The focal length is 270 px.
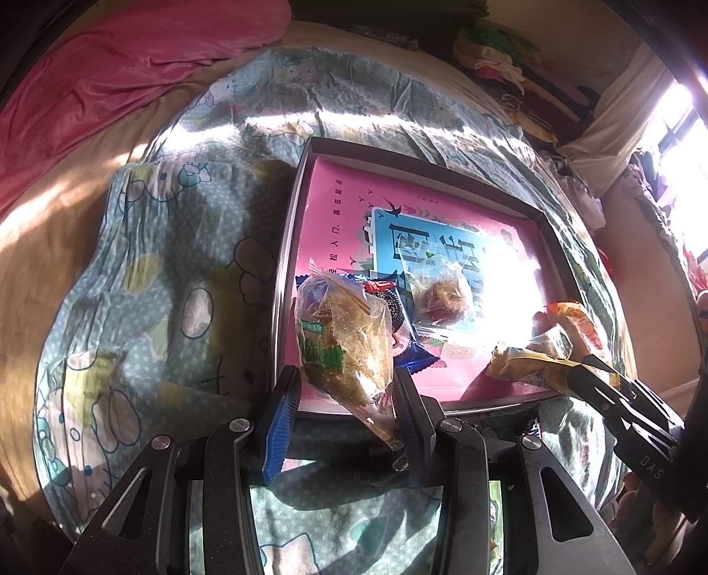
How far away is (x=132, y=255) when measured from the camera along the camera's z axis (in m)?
0.152

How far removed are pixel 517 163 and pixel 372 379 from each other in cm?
58.3

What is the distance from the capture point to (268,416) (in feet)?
0.261

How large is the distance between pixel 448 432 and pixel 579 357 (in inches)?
8.17

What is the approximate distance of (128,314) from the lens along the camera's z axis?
0.138 m

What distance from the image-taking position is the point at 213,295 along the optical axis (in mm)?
153

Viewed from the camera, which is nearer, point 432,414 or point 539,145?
point 432,414

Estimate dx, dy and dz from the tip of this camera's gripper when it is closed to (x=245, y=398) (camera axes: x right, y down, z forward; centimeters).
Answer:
(-5.5, 1.6, 0.3)

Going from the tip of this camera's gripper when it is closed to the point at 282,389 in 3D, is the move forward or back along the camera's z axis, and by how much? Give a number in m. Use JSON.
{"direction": "back", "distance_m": 0.037}

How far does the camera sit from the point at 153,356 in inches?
4.96

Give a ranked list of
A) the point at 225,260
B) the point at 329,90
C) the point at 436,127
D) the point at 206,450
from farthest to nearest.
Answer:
1. the point at 436,127
2. the point at 329,90
3. the point at 225,260
4. the point at 206,450

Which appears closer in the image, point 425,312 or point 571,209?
point 425,312

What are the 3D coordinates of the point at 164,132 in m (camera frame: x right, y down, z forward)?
(-0.199, -0.185, 0.203)

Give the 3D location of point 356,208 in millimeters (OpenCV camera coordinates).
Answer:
(7, -79, 219)

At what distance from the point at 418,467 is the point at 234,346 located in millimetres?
115

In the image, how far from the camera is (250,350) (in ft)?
0.477

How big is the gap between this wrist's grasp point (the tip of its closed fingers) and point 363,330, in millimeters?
50

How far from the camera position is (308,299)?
3.64 inches

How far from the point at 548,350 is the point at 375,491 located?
173 millimetres

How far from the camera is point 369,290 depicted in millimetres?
159

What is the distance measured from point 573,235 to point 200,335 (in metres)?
0.561

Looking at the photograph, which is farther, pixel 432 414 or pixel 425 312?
pixel 425 312

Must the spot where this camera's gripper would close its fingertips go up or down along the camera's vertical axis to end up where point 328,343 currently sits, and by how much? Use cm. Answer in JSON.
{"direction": "up", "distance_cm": 2.2}

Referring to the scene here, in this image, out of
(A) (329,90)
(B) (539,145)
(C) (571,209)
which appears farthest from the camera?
(B) (539,145)

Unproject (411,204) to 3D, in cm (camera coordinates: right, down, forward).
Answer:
(5.9, -9.3, 24.1)

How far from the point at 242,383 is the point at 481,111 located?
86.8 cm

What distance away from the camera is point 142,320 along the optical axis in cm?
14.0
